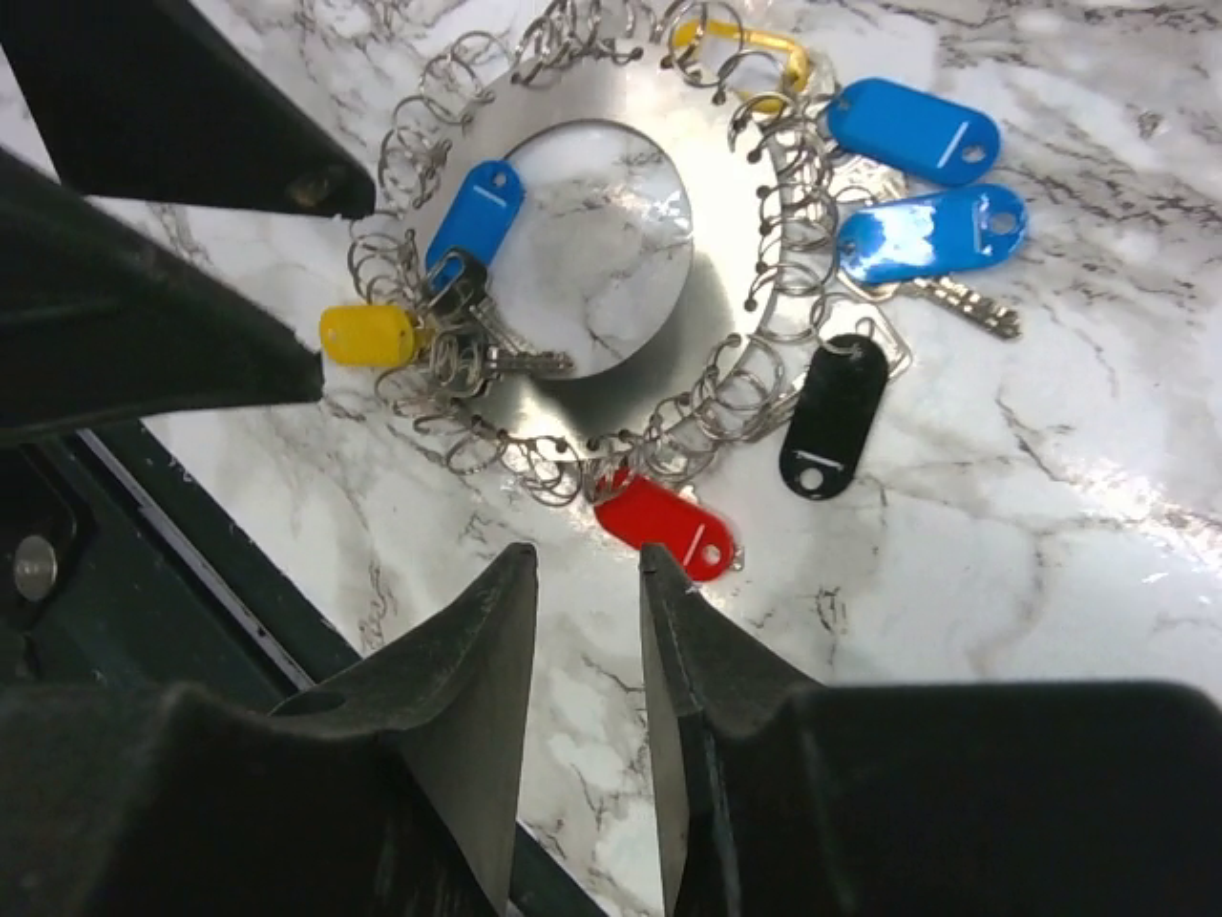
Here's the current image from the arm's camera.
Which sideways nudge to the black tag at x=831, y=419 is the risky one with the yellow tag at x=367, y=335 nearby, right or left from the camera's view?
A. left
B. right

A.

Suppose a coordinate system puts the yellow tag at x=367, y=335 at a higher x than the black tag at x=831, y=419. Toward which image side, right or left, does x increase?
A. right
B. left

B.

